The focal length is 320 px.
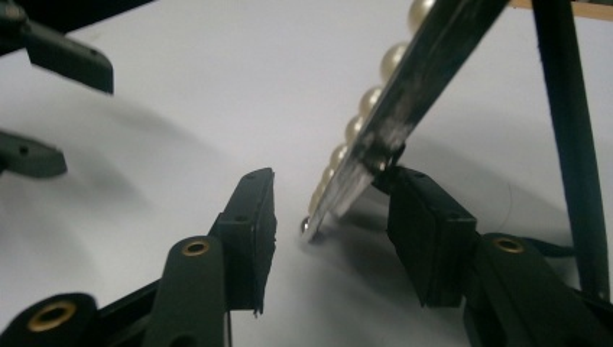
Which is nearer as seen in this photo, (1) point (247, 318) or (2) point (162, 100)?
(1) point (247, 318)

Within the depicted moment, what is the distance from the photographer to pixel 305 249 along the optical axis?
5.85 inches

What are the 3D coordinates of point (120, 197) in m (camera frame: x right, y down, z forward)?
(-0.107, 0.014, 0.180)

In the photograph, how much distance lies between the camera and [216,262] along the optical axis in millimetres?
63

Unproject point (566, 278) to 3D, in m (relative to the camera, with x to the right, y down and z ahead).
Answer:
(0.101, 0.041, 0.121)

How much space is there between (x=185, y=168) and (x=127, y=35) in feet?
0.79

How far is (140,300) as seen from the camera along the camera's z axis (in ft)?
0.20

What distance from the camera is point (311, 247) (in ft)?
0.49

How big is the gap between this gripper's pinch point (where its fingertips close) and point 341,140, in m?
0.09

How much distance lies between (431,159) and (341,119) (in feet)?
0.21

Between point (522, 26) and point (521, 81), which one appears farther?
point (522, 26)

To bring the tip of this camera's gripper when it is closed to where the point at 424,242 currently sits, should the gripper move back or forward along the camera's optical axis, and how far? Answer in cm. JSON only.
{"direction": "back", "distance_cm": 3.7}

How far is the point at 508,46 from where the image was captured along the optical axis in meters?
0.26

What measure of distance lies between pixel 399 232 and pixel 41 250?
178 mm

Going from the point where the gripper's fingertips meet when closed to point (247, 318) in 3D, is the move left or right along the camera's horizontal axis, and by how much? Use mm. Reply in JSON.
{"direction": "left", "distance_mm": 33}

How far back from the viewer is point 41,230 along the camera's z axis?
169mm

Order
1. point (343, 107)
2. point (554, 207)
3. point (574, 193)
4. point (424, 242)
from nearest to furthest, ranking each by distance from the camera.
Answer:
point (424, 242)
point (574, 193)
point (554, 207)
point (343, 107)

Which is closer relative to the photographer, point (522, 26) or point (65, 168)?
point (65, 168)

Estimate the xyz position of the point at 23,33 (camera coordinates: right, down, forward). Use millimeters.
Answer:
(-139, -68, 154)

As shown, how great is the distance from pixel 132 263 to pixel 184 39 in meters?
0.25

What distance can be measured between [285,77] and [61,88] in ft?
0.65

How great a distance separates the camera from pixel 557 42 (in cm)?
8.2

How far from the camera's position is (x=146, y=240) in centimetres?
15.9

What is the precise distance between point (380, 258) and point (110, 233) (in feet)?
0.45

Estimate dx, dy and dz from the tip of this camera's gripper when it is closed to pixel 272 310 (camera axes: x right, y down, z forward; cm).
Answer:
(-2.3, 5.1, 1.8)

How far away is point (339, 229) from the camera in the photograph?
0.15 meters

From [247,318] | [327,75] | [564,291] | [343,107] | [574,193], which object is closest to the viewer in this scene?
[564,291]
